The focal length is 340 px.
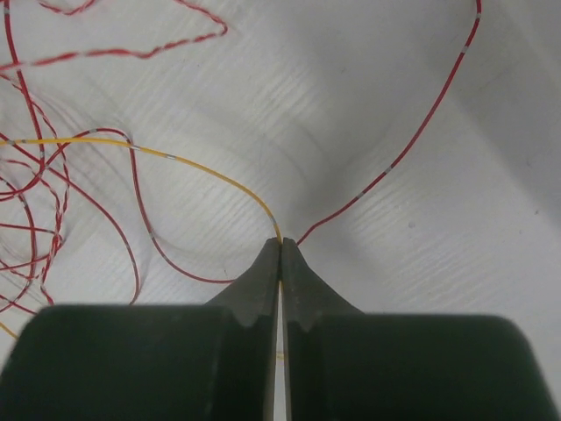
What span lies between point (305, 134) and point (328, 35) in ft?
0.142

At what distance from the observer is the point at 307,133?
0.535 feet

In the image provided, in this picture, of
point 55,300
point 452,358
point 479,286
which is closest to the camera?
point 452,358

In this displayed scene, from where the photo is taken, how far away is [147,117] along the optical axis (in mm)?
167

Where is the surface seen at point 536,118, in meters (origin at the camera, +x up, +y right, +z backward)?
(0.041, 0.111, -0.150)

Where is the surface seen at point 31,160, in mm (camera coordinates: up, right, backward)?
(27, -133, -179)

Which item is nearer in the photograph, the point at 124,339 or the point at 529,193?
the point at 124,339

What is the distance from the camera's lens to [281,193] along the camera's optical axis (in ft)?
0.569

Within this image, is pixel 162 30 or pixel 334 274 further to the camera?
pixel 334 274

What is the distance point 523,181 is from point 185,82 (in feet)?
0.540

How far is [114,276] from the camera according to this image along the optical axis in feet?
0.653

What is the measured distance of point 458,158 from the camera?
160 millimetres

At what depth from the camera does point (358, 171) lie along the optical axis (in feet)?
0.547

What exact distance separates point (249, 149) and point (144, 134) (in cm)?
5.3

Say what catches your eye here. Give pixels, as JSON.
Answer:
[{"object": "yellow cable", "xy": [211, 171]}]

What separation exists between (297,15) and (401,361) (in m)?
0.152

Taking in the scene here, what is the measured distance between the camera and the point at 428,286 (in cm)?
18.2

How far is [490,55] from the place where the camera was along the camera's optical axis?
144 mm
